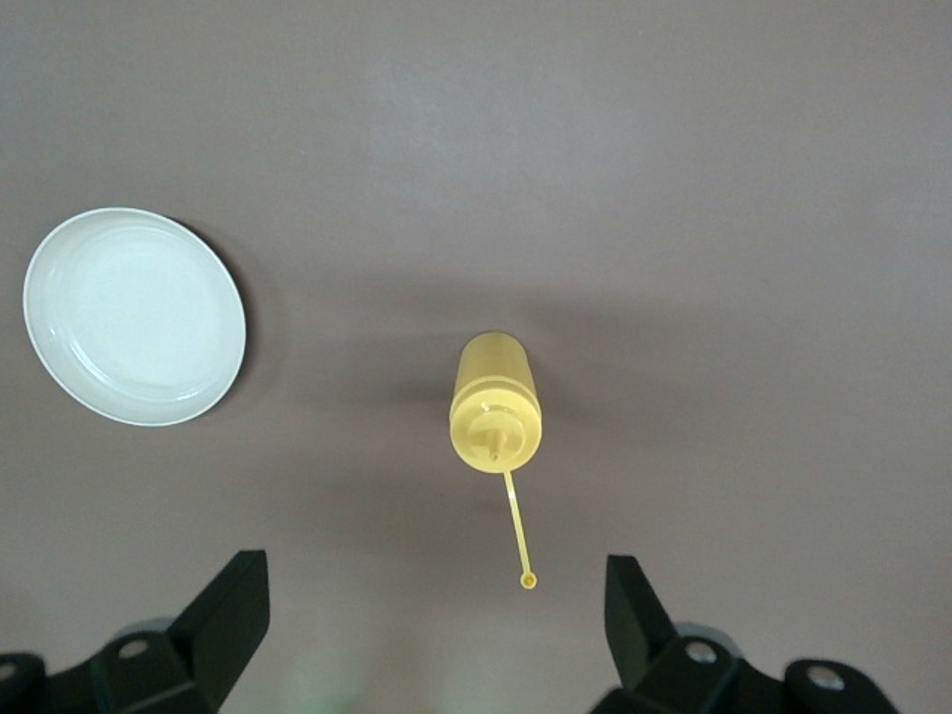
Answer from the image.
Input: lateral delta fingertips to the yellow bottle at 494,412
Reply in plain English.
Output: Measured left/right from the fingertips, the yellow bottle at 494,412 sits 0.9 in to the right.
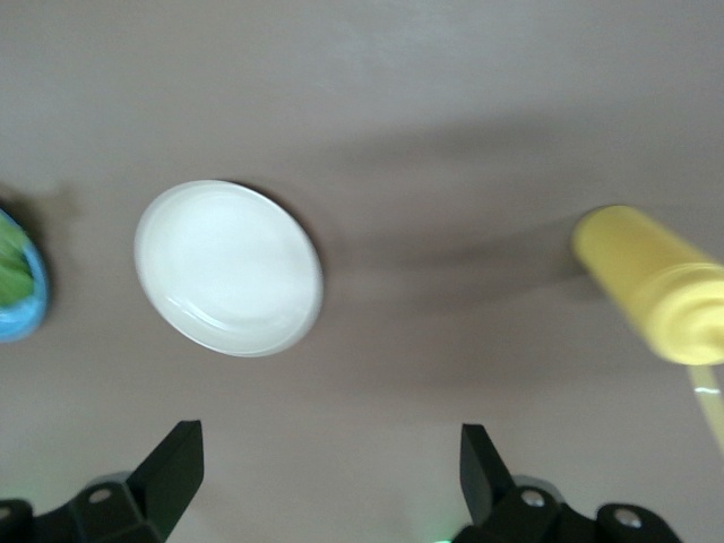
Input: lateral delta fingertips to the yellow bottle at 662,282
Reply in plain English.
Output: Measured left/right from the fingertips, the yellow bottle at 662,282 sits 7.9 in to the right.
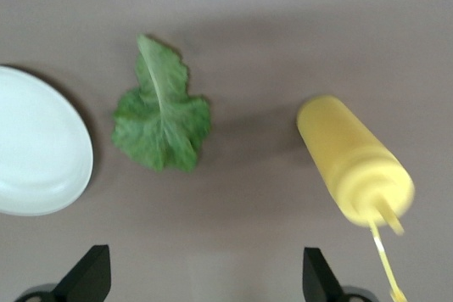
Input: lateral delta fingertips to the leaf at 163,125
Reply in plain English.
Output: Measured left/right from the fingertips, the leaf at 163,125 sits 2.7 in to the left.
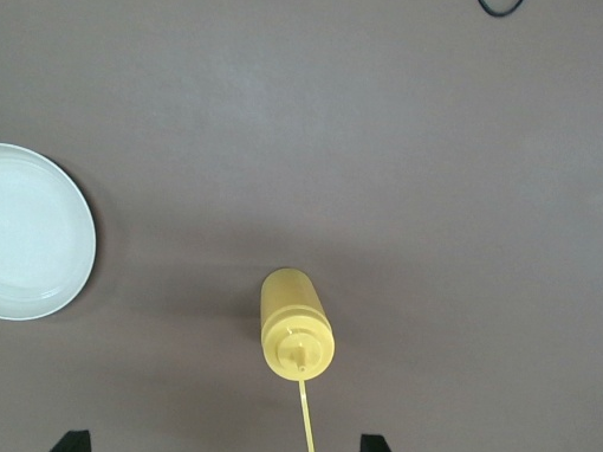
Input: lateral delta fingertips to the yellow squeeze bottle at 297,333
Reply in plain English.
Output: Measured left/right from the fingertips, the yellow squeeze bottle at 297,333 sits 1.7 in to the right.
